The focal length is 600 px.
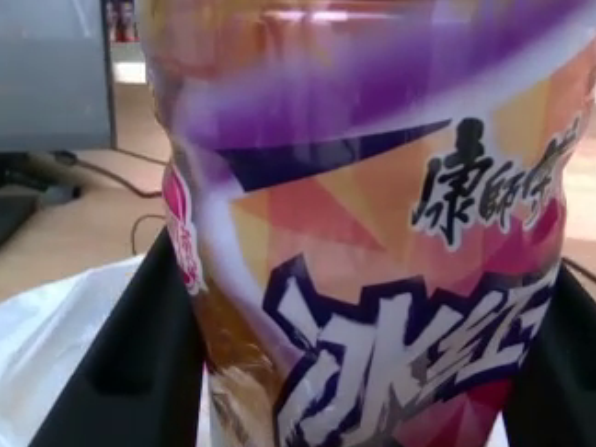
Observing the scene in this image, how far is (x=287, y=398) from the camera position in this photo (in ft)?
0.271

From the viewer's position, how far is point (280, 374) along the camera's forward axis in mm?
81

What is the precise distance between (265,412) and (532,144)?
0.052 m

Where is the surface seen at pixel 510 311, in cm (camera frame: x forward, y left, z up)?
(8.0, -2.8, -1.2)

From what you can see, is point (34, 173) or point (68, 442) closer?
point (68, 442)

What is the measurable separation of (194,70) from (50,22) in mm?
539

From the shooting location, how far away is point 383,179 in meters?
0.066

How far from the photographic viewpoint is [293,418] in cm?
8.4

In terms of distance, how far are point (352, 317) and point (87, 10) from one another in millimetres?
541

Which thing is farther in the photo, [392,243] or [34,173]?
[34,173]

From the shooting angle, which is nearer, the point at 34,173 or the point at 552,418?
the point at 552,418

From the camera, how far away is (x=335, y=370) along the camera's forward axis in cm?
7.8

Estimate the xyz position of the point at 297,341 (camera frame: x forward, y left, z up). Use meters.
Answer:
(0.077, 0.000, -0.015)

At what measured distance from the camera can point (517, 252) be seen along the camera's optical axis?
0.075 meters

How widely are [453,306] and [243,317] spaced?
2.7cm

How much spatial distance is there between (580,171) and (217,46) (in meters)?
0.559

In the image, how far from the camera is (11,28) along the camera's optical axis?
21.08 inches

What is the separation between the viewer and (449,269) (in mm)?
72

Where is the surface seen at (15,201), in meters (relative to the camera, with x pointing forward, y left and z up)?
(0.678, 0.320, 0.025)

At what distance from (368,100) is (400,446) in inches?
2.02

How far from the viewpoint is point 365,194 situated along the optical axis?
0.218 ft
